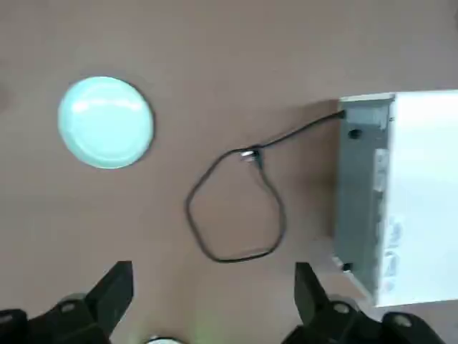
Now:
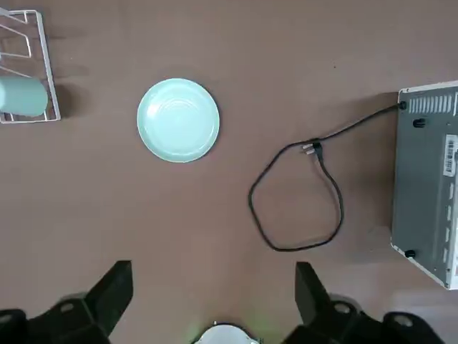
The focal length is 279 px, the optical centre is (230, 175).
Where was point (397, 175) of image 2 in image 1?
[338, 186]
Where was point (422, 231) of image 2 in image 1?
[357, 245]
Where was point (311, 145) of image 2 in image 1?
[251, 153]
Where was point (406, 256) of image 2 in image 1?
[344, 269]
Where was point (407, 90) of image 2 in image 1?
[346, 99]
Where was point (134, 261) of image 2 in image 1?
[63, 274]
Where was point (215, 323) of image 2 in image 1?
[155, 337]
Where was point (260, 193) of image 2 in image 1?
[198, 202]
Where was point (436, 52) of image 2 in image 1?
[376, 61]
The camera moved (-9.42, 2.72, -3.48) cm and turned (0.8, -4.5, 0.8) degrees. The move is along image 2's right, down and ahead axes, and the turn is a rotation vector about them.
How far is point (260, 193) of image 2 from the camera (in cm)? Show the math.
In image 1: (198, 202)
Lens distortion: small
With the camera's turn undone = (198, 202) rotated by (-0.8, 4.5, -0.8) degrees = (220, 206)
Parallax in x = 220 - 260 = -40 px
Pixels from centre = 220 - 230 = -10 px
Depth = (focal length * move right - pixels from centre * move ahead) / parallax = (279 * (-9.42) - (-10) * (-3.48)) / (-40) = (-2628.18 - 34.8) / (-40) = -2662.98 / (-40) = 66.6 cm
